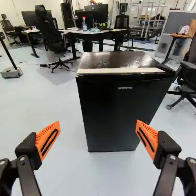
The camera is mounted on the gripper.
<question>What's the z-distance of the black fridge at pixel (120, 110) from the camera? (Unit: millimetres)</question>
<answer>roughly 584 millimeters</answer>
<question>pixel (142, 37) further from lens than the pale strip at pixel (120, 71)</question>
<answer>yes</answer>
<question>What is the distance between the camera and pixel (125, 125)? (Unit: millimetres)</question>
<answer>roughly 682 millimeters</answer>
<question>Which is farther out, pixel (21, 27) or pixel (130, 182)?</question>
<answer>pixel (21, 27)</answer>
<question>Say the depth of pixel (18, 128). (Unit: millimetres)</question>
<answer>roughly 1152 millimeters</answer>
